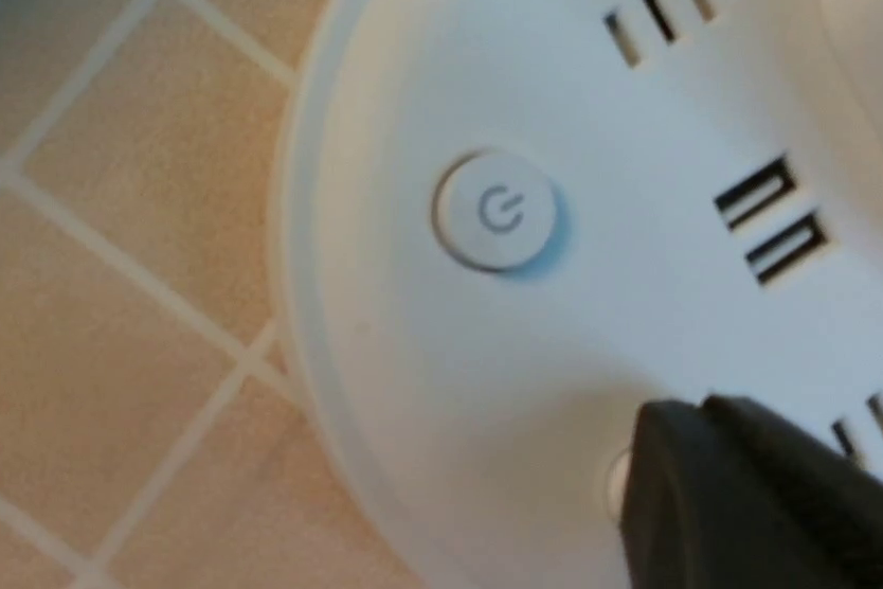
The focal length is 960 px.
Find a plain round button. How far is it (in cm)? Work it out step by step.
Location: (493, 198)
Edges: (435, 210), (556, 210)
Size in pixels = 556 - 435 = 121 px
True size ≈ 1.6 cm
Depth = focal length · true size / size in pixels = 960 · 1.6 / 121 = 12.7 cm
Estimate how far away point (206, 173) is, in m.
0.148
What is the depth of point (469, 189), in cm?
12.0
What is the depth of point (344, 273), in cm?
12.2
